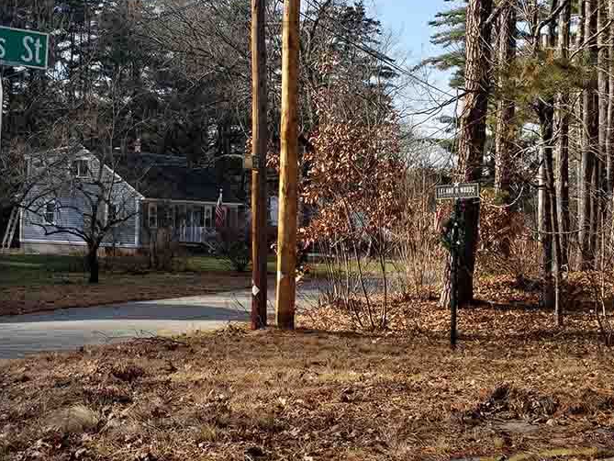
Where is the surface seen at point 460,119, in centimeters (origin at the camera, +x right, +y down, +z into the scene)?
(254, -183, 1566)

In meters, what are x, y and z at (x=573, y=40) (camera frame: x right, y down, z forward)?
(6.93, -4.93, 24.52)

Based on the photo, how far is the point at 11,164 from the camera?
1241 inches

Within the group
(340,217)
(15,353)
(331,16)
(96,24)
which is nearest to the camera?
(15,353)

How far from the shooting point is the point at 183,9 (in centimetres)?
3464

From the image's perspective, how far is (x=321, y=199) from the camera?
54.8ft

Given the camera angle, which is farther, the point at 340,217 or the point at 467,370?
the point at 340,217

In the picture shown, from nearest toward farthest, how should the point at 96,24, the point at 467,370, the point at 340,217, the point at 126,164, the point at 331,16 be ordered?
the point at 467,370 < the point at 340,217 < the point at 331,16 < the point at 126,164 < the point at 96,24

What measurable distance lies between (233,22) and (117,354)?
2179cm

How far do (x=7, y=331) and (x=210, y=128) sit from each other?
36.3 metres

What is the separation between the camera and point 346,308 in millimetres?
16317

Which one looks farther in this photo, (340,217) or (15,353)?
(340,217)

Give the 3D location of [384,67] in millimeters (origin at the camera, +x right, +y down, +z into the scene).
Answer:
(2239, -4726, 27474)

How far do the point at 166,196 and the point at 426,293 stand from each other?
1156 inches

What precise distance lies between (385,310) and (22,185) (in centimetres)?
2029

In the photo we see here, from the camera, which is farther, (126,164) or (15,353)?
(126,164)

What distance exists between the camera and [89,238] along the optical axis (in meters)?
30.3

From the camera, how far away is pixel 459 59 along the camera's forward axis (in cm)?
3634

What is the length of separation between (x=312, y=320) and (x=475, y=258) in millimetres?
3750

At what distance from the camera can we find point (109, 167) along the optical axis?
32759mm

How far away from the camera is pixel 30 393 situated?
29.0 feet

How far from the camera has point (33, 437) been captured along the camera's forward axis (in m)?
7.01

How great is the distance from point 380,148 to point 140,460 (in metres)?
10.8
